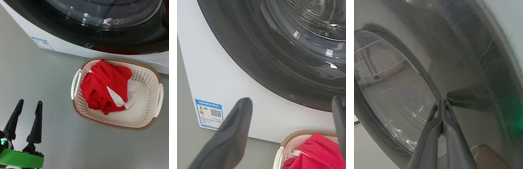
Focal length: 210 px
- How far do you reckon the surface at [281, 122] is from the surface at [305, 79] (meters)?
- 0.186 m.
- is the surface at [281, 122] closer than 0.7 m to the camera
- Yes.
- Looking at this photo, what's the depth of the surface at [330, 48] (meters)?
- 0.365 m.
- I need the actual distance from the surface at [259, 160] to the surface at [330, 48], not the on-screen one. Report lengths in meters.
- 0.363 m.
